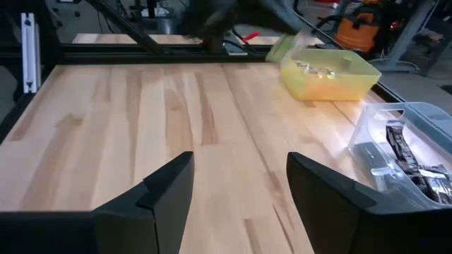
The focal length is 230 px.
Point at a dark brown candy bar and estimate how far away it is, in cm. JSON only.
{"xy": [408, 164], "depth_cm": 34.7}
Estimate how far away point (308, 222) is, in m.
0.088
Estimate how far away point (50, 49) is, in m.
0.478
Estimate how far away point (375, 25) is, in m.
2.551
